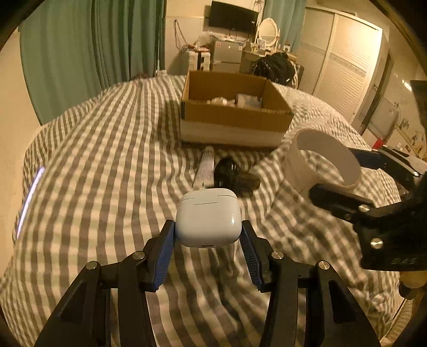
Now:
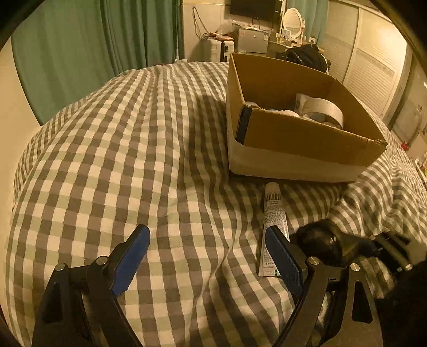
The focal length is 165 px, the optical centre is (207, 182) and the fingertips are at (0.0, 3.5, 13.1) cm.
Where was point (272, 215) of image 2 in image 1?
[205, 161]
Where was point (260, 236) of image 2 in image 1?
[196, 171]
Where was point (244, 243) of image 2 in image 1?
[187, 175]
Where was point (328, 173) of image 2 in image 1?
[249, 139]
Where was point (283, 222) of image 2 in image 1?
[211, 163]
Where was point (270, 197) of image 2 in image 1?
[205, 152]
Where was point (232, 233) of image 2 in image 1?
[178, 166]
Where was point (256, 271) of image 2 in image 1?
[192, 185]
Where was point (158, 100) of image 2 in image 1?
[140, 103]
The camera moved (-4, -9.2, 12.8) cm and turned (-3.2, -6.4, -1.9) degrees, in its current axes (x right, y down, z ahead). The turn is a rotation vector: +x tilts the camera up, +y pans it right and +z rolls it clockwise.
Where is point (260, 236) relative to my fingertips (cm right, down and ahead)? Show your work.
In image 1: (196, 171)
Lens distortion: small
With the camera's turn undone = (196, 171) rotated by (3.2, 6.4, 1.9) degrees = (215, 162)
Disparity in y = 162 - 236 = -74 px
Pixels from centre = 162 - 182 = -20 px
Depth = (focal length × move down - pixels from centre × move ahead) / disparity = (165 × (-9.2) - (-20) × 12.8) / (-74) = (-1518 - (-256)) / (-74) = -1262 / (-74) = 17.1 cm
Right of the camera ≈ 5.9 cm
Down from the camera ≈ 6.0 cm
Offset = (right, down, depth) - fingertips = (5.9, 6.0, 17.1) - (0.0, 3.5, 13.1) = (5.9, 2.5, 4.0) cm
Between the fingers? no
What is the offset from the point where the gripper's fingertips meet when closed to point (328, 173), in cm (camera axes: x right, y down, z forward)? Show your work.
In image 1: (249, 139)
Lens distortion: too large to triangulate
Depth by eye ≈ 16.9 cm
Right of the camera ≈ 15.6 cm
Down from the camera ≈ -1.2 cm
Offset = (right, down, depth) - fingertips = (15.6, -1.2, 16.9) - (0.0, 3.5, 13.1) = (15.6, -4.7, 3.8) cm
Between the fingers? no
